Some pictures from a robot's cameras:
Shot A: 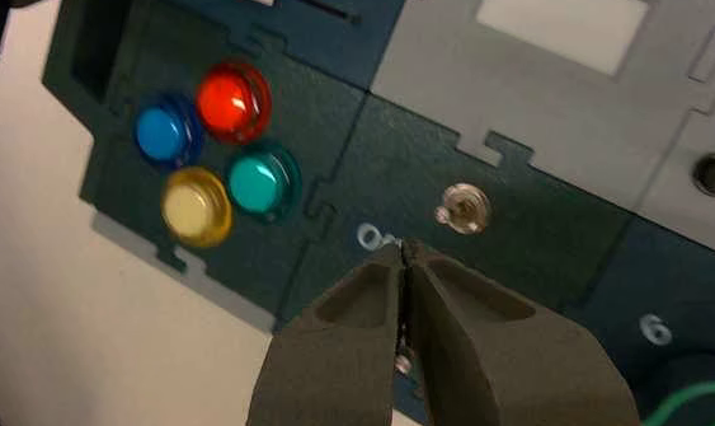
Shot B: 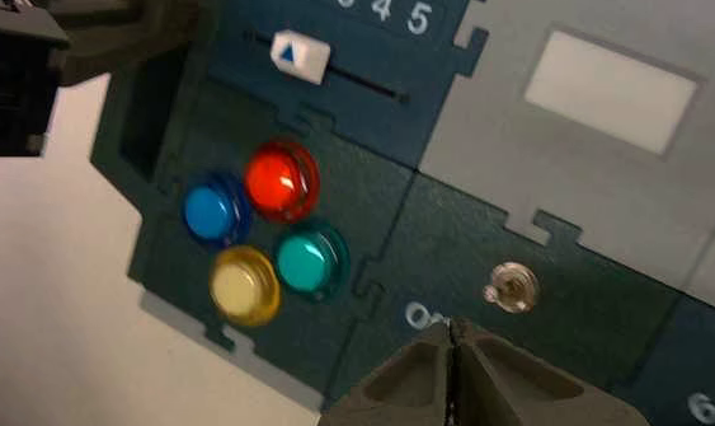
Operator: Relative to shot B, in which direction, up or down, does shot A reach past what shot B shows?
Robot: down
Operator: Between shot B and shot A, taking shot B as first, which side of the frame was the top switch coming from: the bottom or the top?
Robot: the bottom
